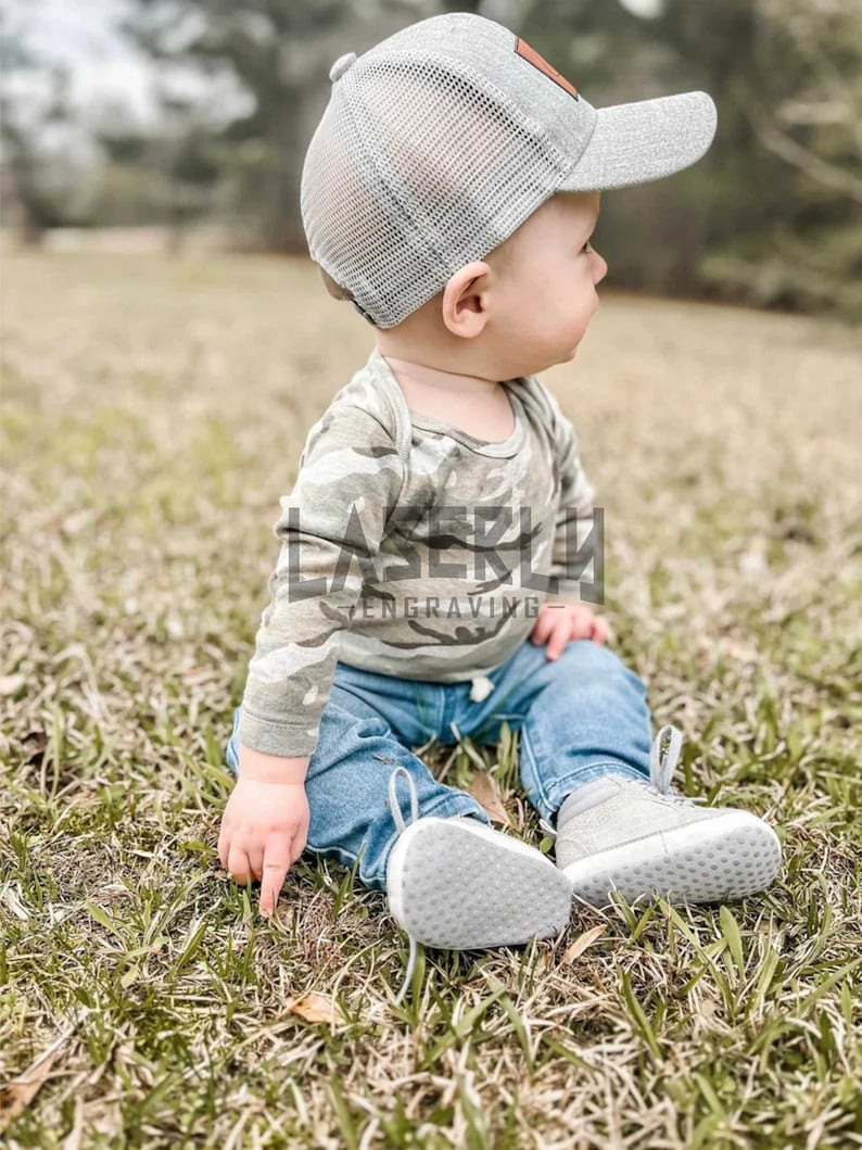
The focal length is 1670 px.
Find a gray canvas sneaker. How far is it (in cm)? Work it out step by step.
Location: (469, 884)
Endpoints: (391, 852), (566, 923)
Size in pixels = √((566 - 391)² + (923 - 852)²) = 189 px
Actual size ≈ 9.4 cm
Distance = focal length × actual size / size in pixels = 1670 × 9.4 / 189 = 83.1 cm
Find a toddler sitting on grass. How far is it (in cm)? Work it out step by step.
Location: (467, 517)
Endpoints: (459, 13), (467, 944)
Size in pixels = √((467 - 459)² + (944 - 13)²) = 931 px
Actual size ≈ 51.3 cm
Distance = focal length × actual size / size in pixels = 1670 × 51.3 / 931 = 92.0 cm
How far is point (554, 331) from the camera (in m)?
0.938
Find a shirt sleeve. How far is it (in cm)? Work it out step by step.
Location: (317, 578)
Endpoints: (269, 754), (366, 412)
Size in pixels = √((366 - 269)² + (754 - 412)²) = 355 px
Actual size ≈ 19.3 cm
Distance = focal length × actual size / size in pixels = 1670 × 19.3 / 355 = 90.8 cm
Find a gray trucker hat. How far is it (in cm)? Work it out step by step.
Location: (466, 154)
Endpoints: (300, 202), (704, 92)
Size in pixels = √((704 - 300)² + (202 - 92)²) = 419 px
Actual size ≈ 22.3 cm
Distance = focal length × actual size / size in pixels = 1670 × 22.3 / 419 = 88.9 cm
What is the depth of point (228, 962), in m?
0.840
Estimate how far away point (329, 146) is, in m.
0.900
